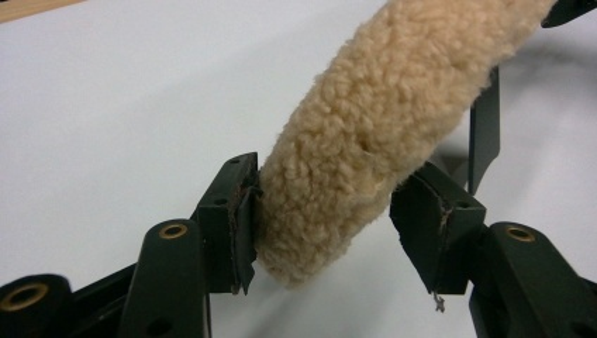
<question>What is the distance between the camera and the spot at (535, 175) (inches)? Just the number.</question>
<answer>8.2</answer>
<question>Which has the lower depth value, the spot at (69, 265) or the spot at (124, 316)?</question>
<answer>spot at (124, 316)</answer>
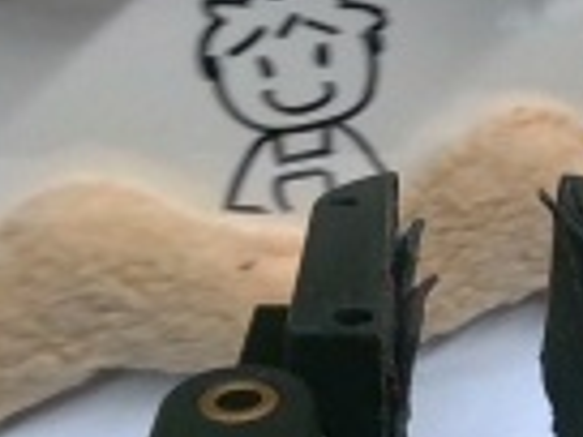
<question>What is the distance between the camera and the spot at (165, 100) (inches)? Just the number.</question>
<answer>6.4</answer>
